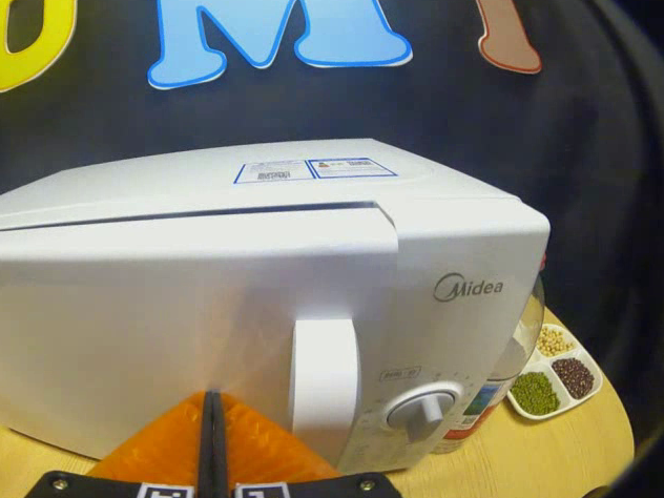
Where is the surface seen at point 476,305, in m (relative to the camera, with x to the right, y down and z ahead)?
(0.056, 0.023, 0.121)

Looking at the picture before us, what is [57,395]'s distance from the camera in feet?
0.431

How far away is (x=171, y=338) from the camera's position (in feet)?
0.364

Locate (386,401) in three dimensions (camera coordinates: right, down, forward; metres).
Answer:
(0.030, 0.079, 0.145)

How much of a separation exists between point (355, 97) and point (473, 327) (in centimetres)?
38.8

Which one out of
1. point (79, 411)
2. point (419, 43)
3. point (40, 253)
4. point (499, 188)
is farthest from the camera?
point (499, 188)

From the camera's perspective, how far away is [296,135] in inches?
16.94

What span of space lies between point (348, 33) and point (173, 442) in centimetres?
49.7

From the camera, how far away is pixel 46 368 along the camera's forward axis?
0.389ft

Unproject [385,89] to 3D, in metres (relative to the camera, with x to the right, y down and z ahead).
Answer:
(0.087, -0.238, 0.414)

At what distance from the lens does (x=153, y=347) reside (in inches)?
4.44

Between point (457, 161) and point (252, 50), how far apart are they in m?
0.326

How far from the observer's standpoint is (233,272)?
10.0 centimetres

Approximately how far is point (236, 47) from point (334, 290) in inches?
16.79

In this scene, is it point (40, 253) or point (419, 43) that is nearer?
point (40, 253)

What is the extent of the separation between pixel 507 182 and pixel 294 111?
1.131ft

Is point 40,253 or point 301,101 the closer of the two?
point 40,253

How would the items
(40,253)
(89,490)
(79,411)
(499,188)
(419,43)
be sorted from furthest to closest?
(499,188) > (419,43) > (79,411) > (40,253) > (89,490)

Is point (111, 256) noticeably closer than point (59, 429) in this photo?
Yes

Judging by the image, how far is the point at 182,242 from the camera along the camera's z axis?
0.097 m

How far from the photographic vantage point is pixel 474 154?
466 mm

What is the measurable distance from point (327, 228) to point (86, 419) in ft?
0.637

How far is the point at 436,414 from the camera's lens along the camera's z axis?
13.8 centimetres
